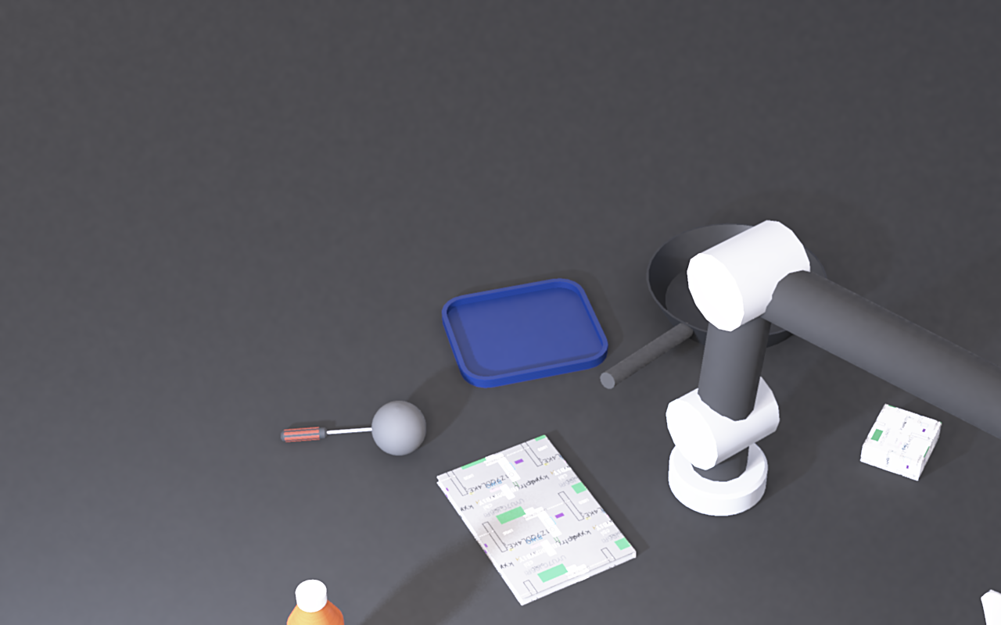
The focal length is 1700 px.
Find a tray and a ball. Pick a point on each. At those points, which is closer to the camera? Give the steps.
Tray: pixel (523, 333), depth ≈ 225.3 cm
Ball: pixel (399, 427), depth ≈ 204.5 cm
Comparison: 204.5 < 225.3
Closer: ball
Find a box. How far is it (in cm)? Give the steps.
Position in the image: (901, 441)
Edge pixels: (870, 431), (930, 451)
Span in the image = sqrt((930 - 870)^2 + (451 - 431)^2) = 63 px
Actual span ≈ 7.4 cm
Depth = focal length * actual span / span in the image = 1700 * 7.4 / 63 = 199.7 cm
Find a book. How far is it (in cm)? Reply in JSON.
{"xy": [535, 519], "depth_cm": 198.9}
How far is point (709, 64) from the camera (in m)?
2.75
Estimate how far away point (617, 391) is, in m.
2.17
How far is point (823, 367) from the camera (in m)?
2.19
